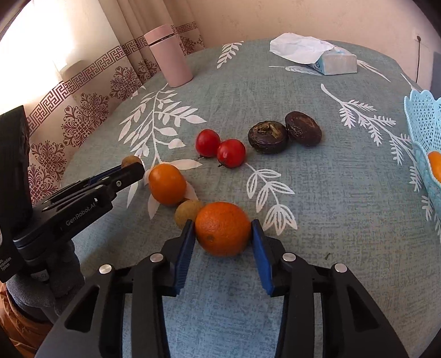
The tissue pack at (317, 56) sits 201 millimetres from the camera.
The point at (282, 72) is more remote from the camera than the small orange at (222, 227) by 159 millimetres.
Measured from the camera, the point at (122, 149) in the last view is 263 millimetres away.
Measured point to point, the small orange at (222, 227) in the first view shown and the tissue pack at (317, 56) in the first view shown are 294 millimetres apart.
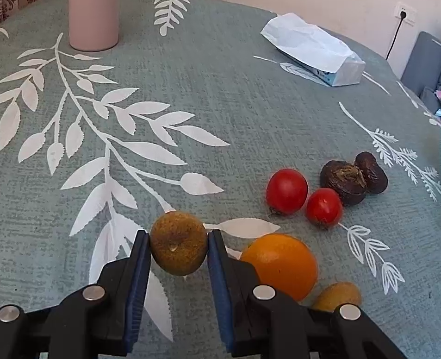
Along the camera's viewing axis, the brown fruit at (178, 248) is 110 millimetres out.
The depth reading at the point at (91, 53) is 281 millimetres.
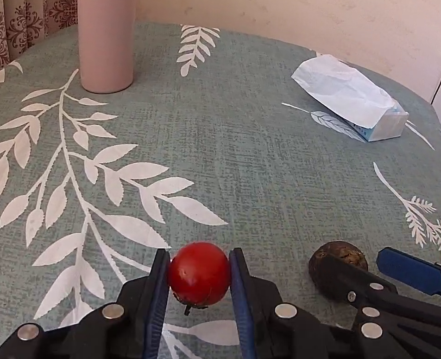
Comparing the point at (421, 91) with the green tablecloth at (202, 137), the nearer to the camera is the green tablecloth at (202, 137).
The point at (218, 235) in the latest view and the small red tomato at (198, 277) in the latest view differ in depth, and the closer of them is the small red tomato at (198, 277) in the latest view.
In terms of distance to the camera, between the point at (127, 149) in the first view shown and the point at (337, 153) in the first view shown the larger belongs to the point at (127, 149) in the first view shown.
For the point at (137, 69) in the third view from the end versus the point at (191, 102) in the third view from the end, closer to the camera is the point at (191, 102) in the third view from the end.
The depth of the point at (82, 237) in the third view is 158 millimetres.
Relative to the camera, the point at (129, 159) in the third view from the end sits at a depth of 172 millimetres.
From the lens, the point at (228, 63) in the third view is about 386 millimetres away.
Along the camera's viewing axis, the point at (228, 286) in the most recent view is 111 millimetres out.
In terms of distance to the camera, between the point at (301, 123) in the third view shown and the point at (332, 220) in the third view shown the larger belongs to the point at (301, 123) in the third view shown.
